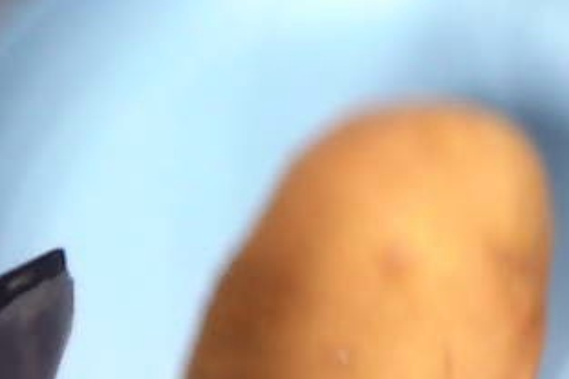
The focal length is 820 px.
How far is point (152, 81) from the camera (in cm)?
20.0
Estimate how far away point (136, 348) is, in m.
0.190
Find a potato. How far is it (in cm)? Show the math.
Location: (377, 317)
Endpoints: (200, 328), (546, 328)
Size in pixels = 546 − 200 = 346 px
Physical size ≈ 5.9 cm
Distance from the camera = focal length × physical size / size in pixels = 820 × 5.9 / 346 = 14.0 cm
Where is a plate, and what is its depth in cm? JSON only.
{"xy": [313, 6], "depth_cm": 19.8}
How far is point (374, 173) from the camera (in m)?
0.138
